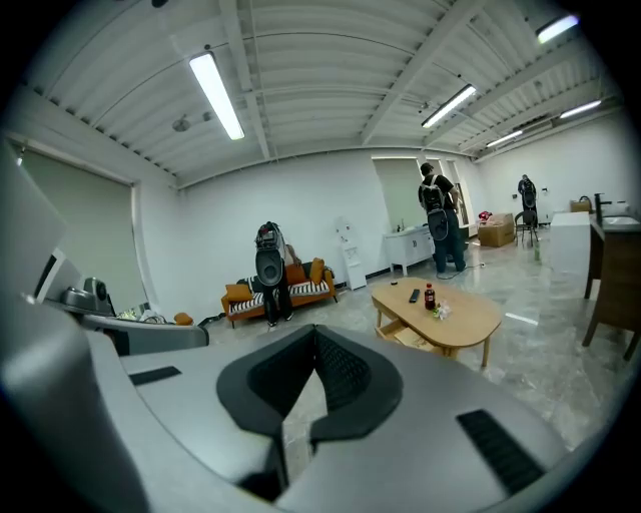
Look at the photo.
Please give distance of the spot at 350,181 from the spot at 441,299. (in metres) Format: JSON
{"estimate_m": 2.758}
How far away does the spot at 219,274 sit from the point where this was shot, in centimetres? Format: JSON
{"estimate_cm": 257.0}
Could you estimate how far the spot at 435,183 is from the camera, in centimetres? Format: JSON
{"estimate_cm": 189.9}
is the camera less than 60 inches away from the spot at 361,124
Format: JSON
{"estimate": false}
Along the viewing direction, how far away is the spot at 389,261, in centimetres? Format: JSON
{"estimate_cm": 306.3}
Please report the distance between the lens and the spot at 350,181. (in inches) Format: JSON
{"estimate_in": 114.8}
